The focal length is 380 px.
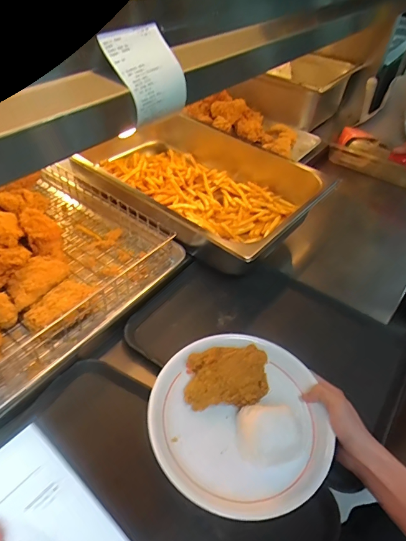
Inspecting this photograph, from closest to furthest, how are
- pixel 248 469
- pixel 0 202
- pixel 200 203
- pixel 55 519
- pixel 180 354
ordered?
pixel 55 519, pixel 248 469, pixel 180 354, pixel 0 202, pixel 200 203

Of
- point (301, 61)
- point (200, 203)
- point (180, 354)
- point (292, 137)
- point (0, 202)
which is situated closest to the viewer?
point (180, 354)

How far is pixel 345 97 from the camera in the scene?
110.1cm

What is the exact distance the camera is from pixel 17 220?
0.638 metres

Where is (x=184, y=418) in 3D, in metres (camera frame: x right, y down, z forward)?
(-0.023, 0.185, 0.470)

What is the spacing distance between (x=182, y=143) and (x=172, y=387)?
0.648 m

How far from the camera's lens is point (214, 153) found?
910 millimetres

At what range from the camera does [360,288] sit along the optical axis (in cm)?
152.1

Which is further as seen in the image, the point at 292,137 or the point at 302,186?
the point at 292,137

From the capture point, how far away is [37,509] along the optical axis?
0.250 meters

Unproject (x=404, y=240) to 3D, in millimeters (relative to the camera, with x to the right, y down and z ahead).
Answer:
(623, -91, 1165)

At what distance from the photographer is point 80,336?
0.564 meters

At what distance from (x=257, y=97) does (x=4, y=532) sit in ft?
3.370

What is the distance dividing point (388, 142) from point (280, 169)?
429mm

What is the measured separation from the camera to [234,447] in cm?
45.3

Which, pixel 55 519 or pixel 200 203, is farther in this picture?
pixel 200 203

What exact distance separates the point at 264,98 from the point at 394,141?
37.1 centimetres

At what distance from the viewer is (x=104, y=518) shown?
0.263m

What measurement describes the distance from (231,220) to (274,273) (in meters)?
0.146

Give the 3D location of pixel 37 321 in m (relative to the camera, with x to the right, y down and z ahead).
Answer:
(-0.234, 0.072, 0.531)

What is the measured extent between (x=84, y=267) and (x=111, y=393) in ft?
0.751

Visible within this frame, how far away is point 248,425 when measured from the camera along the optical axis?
43.9cm

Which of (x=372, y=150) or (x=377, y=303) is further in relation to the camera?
(x=377, y=303)
